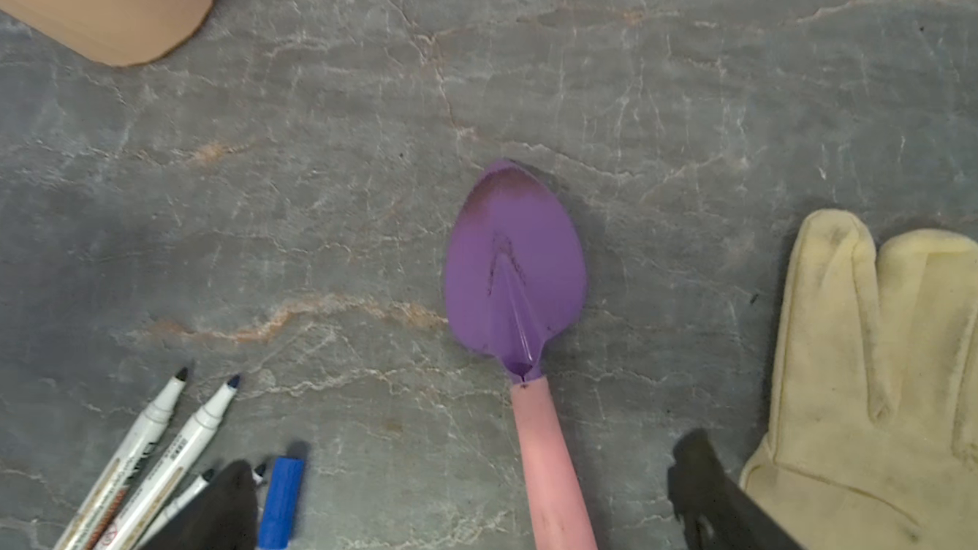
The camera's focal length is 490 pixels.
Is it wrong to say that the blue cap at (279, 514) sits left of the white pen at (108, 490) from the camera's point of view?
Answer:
Yes
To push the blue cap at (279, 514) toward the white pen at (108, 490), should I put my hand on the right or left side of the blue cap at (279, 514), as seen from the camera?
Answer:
Right
